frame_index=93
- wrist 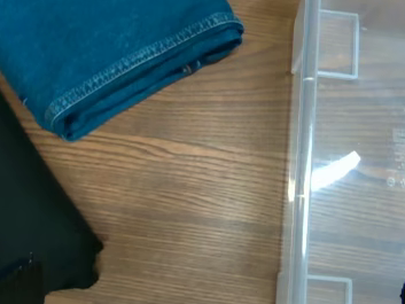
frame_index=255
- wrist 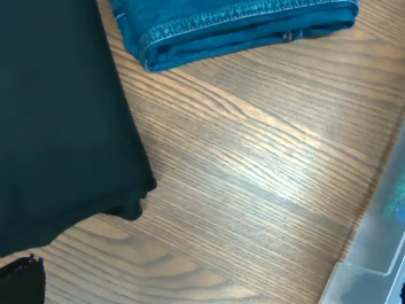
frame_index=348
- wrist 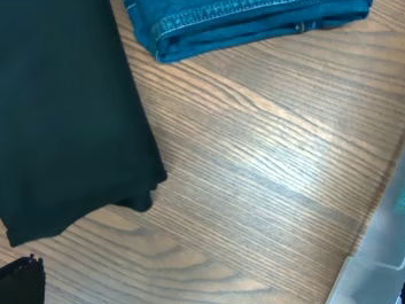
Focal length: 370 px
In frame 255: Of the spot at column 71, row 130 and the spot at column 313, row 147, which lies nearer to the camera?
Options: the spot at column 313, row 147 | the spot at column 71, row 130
the spot at column 71, row 130
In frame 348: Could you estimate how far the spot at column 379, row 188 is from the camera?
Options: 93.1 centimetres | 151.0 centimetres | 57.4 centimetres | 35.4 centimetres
35.4 centimetres
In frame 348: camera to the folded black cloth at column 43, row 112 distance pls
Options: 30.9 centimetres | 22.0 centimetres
30.9 centimetres
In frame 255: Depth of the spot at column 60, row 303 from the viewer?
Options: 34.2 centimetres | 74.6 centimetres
34.2 centimetres
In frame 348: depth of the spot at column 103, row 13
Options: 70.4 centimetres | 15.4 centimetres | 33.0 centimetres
33.0 centimetres
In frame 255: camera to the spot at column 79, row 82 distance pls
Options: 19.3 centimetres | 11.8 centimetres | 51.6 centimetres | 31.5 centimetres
31.5 centimetres
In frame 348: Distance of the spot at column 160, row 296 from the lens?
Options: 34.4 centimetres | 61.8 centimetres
34.4 centimetres
